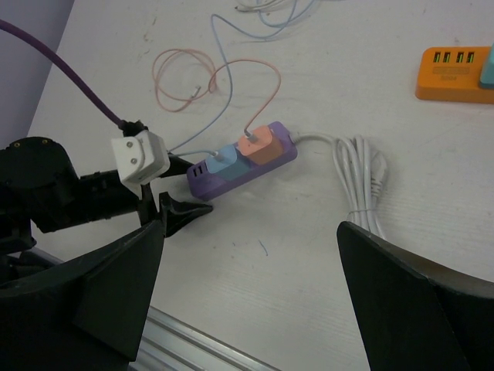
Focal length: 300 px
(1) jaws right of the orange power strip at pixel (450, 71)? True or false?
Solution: False.
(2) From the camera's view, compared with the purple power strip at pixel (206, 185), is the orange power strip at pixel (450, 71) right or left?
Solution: Right.
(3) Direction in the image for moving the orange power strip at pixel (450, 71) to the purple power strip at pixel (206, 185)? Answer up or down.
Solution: Down.
